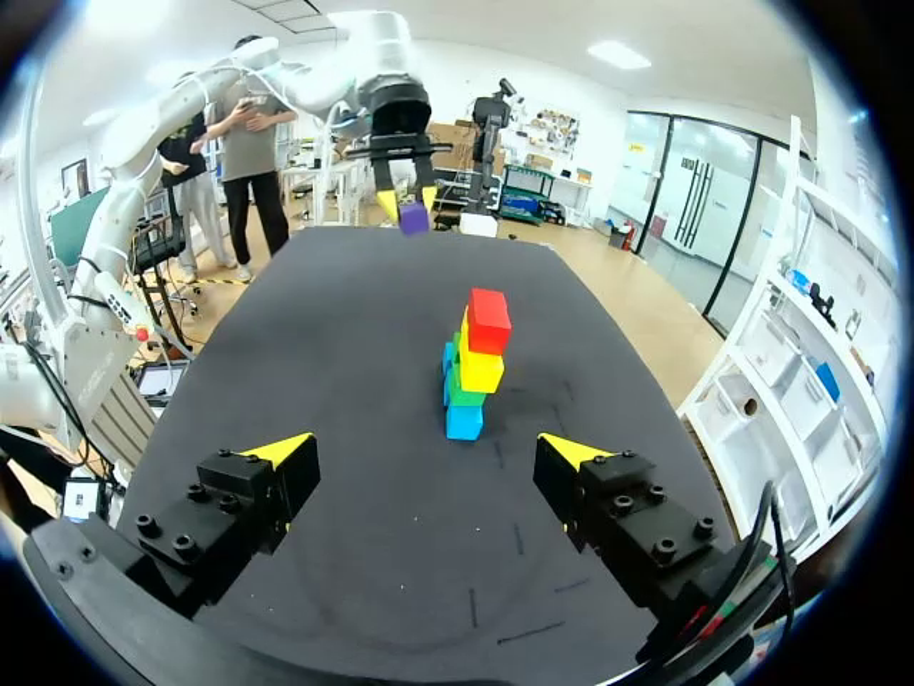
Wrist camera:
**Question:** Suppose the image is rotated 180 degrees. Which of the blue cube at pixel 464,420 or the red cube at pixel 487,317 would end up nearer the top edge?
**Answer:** The blue cube.

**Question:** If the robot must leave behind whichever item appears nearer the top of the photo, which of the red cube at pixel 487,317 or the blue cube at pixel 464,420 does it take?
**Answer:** The blue cube.

